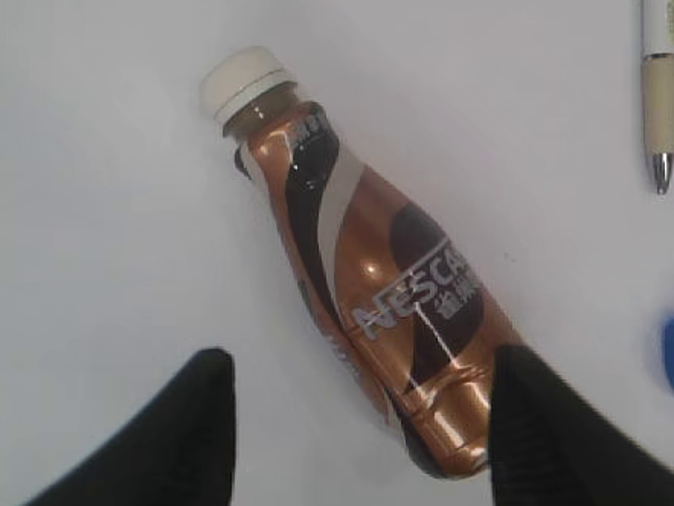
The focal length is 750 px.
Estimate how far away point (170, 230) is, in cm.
29.7
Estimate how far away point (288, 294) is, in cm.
29.8
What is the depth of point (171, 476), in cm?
8.4
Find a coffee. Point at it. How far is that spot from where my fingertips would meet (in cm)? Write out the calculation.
Where the fingertips would meet: at (362, 401), depth ≈ 12.0 cm
Coffee: at (369, 313), depth ≈ 24.7 cm
Ahead = object depth - fingertip depth = 24.7 - 12.0 = 12.7 cm
Right of the fingertips ≈ 0.5 cm
Down from the fingertips ≈ 0.4 cm
Distance = √(ahead² + right² + down²) = √(12.7² + 0.5² + 0.4²) = 12.7 cm
